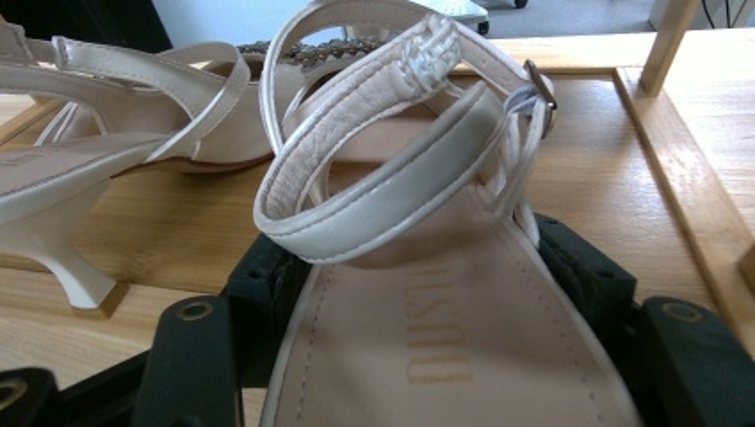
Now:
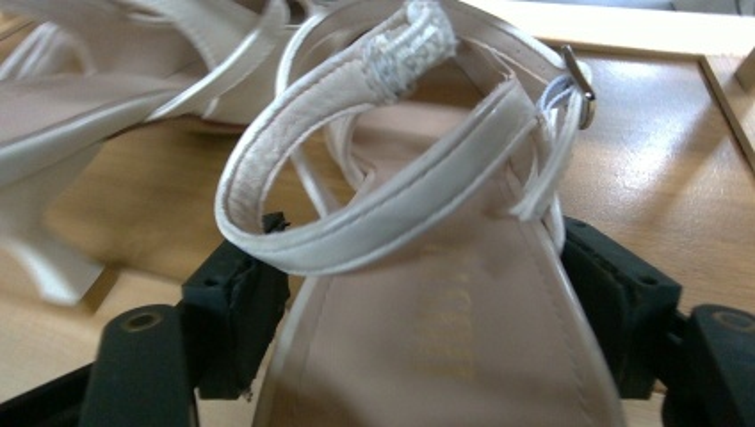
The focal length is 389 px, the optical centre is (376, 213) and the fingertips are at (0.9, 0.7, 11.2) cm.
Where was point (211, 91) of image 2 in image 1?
[193, 136]
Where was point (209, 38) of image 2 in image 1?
[187, 98]
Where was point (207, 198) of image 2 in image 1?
[200, 223]
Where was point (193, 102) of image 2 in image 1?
[180, 145]
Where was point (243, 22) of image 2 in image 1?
[214, 84]
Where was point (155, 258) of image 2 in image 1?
[159, 274]
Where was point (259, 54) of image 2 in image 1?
[227, 105]
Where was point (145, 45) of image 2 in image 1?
[145, 110]
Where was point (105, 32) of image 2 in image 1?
[114, 104]
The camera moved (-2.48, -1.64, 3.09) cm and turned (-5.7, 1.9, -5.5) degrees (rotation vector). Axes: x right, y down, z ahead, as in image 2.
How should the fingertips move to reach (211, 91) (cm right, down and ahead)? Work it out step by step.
Match in image 1: (193, 136)
Lens distortion: small
Without the rotation = (193, 136) rotated by (5.7, -1.9, 5.5) degrees = (182, 74)
Disparity in x = 182 - 211 = -29 px
Pixels from centre = 182 - 376 = -194 px
Depth = (focal length * move right - pixels from centre * move ahead) / disparity = (389 * (-2.48) - (-194) * 3.09) / (-29) = (-964.72 - (-599.46)) / (-29) = -365.26 / (-29) = 12.6 cm
Right of the camera = (x - centre x) * depth / focal length = (211 - 376) * 12.6 / 389 = -5.3 cm
Down from the camera = (y - centre y) * depth / focal length = (91 - 213) * 12.6 / 389 = -4.0 cm
Offset = (right, down, depth) - fingertips = (-5.3, -4.0, 12.6) - (0.9, 0.7, 11.2) = (-6.2, -4.7, 1.4) cm
Between the fingers? no
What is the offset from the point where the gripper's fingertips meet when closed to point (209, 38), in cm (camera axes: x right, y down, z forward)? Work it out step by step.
Match in image 1: (187, 98)
Lens distortion: small
Without the rotation = (187, 98) rotated by (5.7, -1.9, 5.5) degrees = (178, 33)
Disparity in x = 178 - 209 = -31 px
Pixels from centre = 178 - 376 = -198 px
Depth = (focal length * move right - pixels from centre * move ahead) / disparity = (389 * (-2.48) - (-198) * 3.09) / (-31) = (-964.72 - (-611.82)) / (-31) = -352.9 / (-31) = 11.4 cm
Right of the camera = (x - centre x) * depth / focal length = (209 - 376) * 11.4 / 389 = -4.9 cm
Down from the camera = (y - centre y) * depth / focal length = (38 - 213) * 11.4 / 389 = -5.1 cm
Offset = (right, down, depth) - fingertips = (-4.9, -5.1, 11.4) - (0.9, 0.7, 11.2) = (-5.8, -5.8, 0.2) cm
Between the fingers? no
